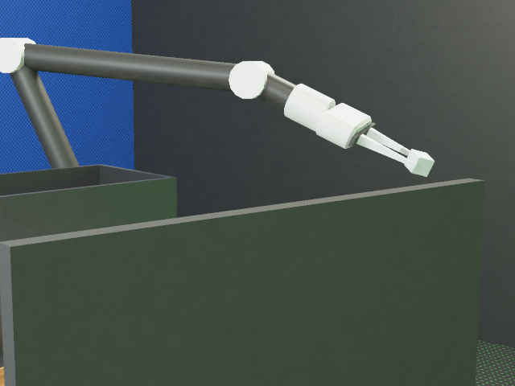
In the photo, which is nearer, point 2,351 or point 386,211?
point 386,211

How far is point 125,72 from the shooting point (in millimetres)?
1418

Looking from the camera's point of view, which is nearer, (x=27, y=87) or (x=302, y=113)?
(x=302, y=113)

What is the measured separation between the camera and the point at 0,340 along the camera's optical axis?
44.25 inches

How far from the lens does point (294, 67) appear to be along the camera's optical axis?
458.2 centimetres

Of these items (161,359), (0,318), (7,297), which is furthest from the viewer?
(0,318)

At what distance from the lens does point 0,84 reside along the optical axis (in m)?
4.51

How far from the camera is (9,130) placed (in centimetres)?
457.8

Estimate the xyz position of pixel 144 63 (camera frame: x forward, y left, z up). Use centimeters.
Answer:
(140.8, 17.7, 20.4)

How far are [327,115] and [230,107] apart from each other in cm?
357.5

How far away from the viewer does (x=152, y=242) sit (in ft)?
2.27

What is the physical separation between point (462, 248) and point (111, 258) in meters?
0.42

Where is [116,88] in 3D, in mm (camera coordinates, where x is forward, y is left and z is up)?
(5159, 811, 603)

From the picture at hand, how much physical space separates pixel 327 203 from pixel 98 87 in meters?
4.39

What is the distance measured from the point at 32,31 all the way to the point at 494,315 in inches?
106.11

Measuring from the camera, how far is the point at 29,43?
1.49 metres

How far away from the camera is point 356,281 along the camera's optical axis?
841 mm

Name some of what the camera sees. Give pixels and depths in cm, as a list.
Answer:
- cube [420, 162]: 130.8 cm
